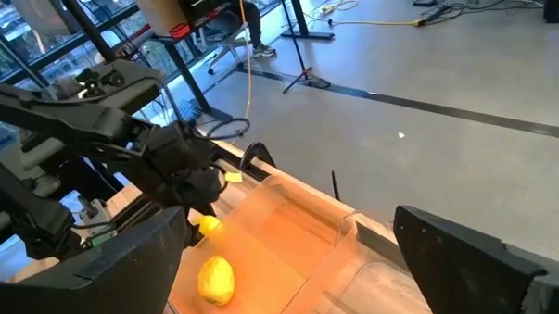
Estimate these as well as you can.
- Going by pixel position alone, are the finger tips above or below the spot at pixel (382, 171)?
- The finger tips appear below the spot at pixel (382, 171) in the photo.
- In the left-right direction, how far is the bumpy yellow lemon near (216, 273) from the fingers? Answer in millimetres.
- Maybe 89mm to the left.
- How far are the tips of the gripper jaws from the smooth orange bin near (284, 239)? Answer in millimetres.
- Around 409mm, I'd say.
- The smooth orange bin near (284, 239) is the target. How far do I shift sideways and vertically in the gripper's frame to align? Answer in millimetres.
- Shift 15mm to the right and 235mm down.
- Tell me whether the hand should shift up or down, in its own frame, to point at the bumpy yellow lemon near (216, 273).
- You'd move down.
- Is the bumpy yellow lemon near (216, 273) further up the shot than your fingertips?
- No.
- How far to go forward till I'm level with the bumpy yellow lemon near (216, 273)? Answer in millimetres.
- 269mm or so.
